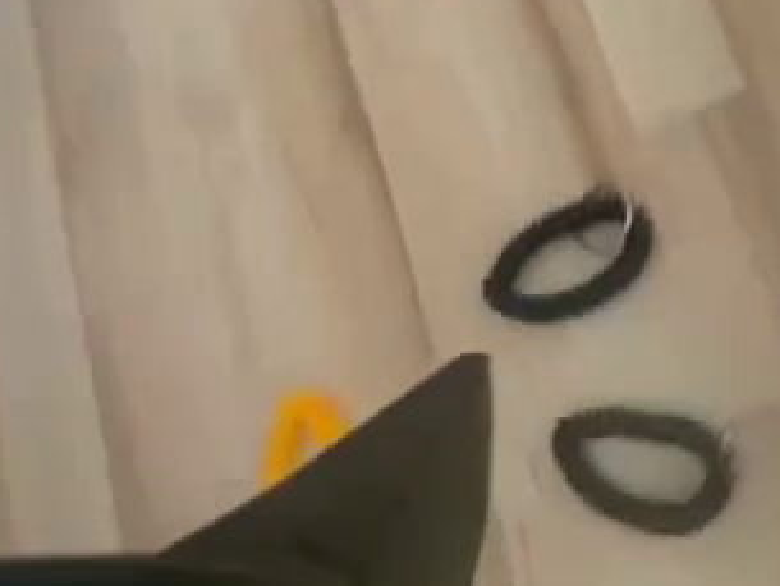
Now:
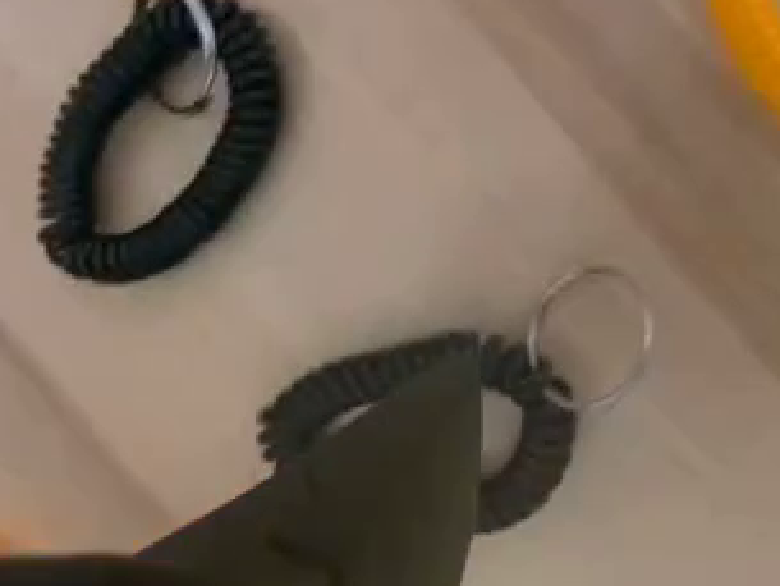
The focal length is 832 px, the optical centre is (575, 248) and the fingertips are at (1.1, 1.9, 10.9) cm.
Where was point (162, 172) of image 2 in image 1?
[561, 274]
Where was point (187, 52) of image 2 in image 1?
[606, 223]
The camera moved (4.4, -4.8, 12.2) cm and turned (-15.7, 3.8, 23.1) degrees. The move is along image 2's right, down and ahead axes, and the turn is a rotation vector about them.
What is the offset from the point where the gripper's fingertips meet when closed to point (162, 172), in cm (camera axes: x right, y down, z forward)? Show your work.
Same point in image 1: (561, 274)
Lens distortion: small
With the camera's turn undone = (561, 274) rotated by (15.7, -3.8, -23.1) degrees = (471, 63)
Parallax in x = 471 − 162 = 309 px
Pixels from centre = 471 − 575 = -104 px
Depth = (focal length × move right − pixels from centre × move ahead) ÷ parallax = (832 × 4.4 − (-104) × 12.2) ÷ 309 = (3660.8 − (-1268.8)) ÷ 309 = 4929.6 ÷ 309 = 16.0 cm
Right of the camera = (x − centre x) × depth ÷ focal length = (162 − 575) × 16.0 ÷ 832 = -7.9 cm
Down from the camera = (y − centre y) × depth ÷ focal length = (172 − 248) × 16.0 ÷ 832 = -1.5 cm
From the fingertips = (right, down, depth) − fingertips = (-7.9, -1.5, 16.0) − (1.1, 1.9, 10.9) = (-9.0, -3.4, 5.1) cm
Would the fingertips close on that exact spot? no
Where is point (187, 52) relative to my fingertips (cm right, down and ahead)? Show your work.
Same point in image 1: (606, 223)
Lens distortion: small
With the camera's turn undone = (606, 223) rotated by (15.7, -3.8, -23.1) degrees = (492, -6)
Parallax in x = 492 − 187 = 305 px
Pixels from centre = 492 − 575 = -83 px
Depth = (focal length × move right − pixels from centre × move ahead) ÷ parallax = (832 × 4.4 − (-83) × 12.2) ÷ 305 = (3660.8 − (-1012.6)) ÷ 305 = 4673.4 ÷ 305 = 15.3 cm
Right of the camera = (x − centre x) × depth ÷ focal length = (187 − 575) × 15.3 ÷ 832 = -7.1 cm
Down from the camera = (y − centre y) × depth ÷ focal length = (52 − 248) × 15.3 ÷ 832 = -3.6 cm
From the fingertips = (right, down, depth) − fingertips = (-7.1, -3.6, 15.3) − (1.1, 1.9, 10.9) = (-8.2, -5.5, 4.4) cm
Would the fingertips close on that exact spot? no
